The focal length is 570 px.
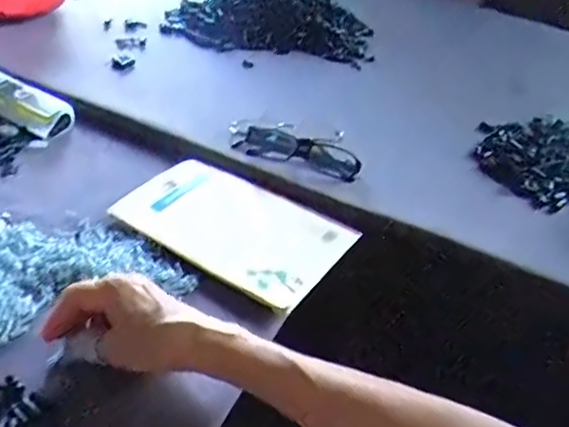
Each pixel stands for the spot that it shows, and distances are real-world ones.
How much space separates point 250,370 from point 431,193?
48.45 inches

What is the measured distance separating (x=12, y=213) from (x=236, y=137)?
0.260m

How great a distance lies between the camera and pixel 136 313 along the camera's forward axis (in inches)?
15.06

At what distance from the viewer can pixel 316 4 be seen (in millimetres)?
1069

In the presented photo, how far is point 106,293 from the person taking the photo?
1.265ft

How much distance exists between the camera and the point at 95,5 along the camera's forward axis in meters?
1.011

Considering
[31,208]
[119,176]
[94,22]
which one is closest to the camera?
[31,208]

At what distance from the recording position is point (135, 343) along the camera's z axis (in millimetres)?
385

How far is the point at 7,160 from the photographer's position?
24.15 inches

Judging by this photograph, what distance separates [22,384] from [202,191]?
257 millimetres

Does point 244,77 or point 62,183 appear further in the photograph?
point 244,77

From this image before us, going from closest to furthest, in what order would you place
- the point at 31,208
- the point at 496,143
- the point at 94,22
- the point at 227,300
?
the point at 227,300
the point at 31,208
the point at 496,143
the point at 94,22

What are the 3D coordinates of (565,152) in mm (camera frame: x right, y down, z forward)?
(349, -76, 722)

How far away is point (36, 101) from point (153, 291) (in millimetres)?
391

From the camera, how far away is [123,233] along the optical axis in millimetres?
534

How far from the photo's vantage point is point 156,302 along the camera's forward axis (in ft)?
1.278

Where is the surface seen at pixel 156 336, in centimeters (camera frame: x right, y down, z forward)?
(-8.6, 8.3, 38.3)

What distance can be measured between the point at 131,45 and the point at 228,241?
482 mm

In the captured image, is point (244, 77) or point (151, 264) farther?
point (244, 77)

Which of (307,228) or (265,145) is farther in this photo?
(265,145)

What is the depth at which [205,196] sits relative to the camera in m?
0.575

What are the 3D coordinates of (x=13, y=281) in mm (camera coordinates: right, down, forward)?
(-224, 56, 463)

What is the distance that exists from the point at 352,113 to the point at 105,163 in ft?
2.663
